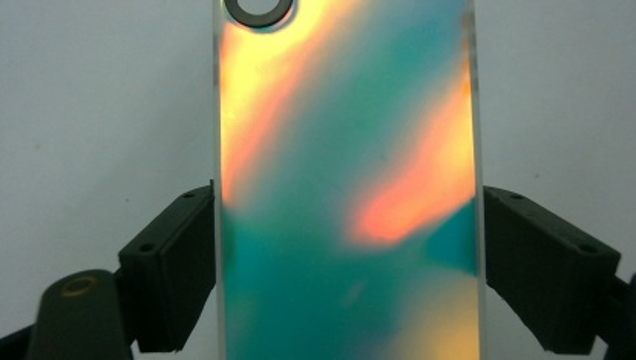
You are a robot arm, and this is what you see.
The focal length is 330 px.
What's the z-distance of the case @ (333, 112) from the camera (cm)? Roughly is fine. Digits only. 8
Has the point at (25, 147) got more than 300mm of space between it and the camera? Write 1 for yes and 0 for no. 0
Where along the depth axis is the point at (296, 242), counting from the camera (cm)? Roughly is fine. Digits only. 8
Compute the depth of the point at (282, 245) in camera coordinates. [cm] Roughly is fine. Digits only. 8
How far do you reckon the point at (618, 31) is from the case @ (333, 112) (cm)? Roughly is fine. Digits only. 17
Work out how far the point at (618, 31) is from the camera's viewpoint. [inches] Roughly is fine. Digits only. 6
